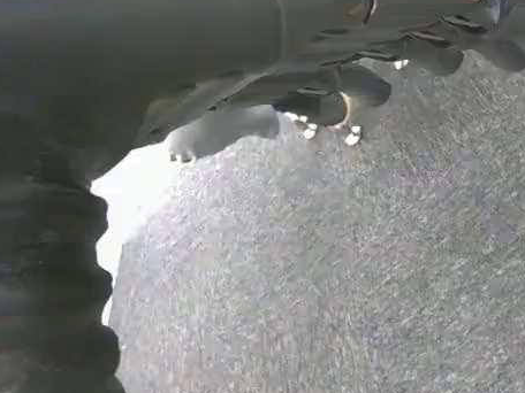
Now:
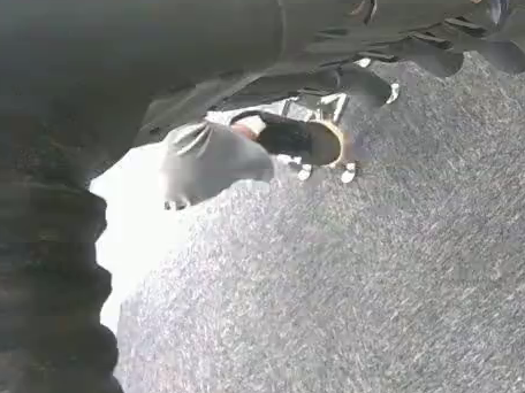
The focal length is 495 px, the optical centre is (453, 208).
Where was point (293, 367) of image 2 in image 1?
[285, 320]
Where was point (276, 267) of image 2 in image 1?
[276, 222]
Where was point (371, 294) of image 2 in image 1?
[365, 257]
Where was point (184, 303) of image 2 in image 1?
[184, 250]
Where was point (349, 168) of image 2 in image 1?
[354, 131]
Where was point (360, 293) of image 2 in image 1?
[355, 255]
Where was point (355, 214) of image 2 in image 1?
[356, 177]
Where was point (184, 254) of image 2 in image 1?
[187, 201]
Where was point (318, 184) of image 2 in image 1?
[322, 144]
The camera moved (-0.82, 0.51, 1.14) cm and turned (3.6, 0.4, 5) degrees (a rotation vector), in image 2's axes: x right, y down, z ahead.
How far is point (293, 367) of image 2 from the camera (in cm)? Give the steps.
Same point in image 1: (285, 320)
Lens distortion: small
Corrected for the turn = (285, 320) rotated by (-3.6, -0.4, -5) degrees = (290, 368)
Shift in x = 290 - 293 = -3 px, too small to triangulate
Depth by eye ≈ 99.9 cm
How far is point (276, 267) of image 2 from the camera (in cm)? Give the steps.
Same point in image 1: (276, 222)
Lens distortion: small
Corrected for the turn = (276, 222) rotated by (-3.6, -0.4, -5) degrees = (275, 269)
Shift in y = 269 - 267 = 2 px, too small to triangulate
Depth by eye ≈ 117.7 cm
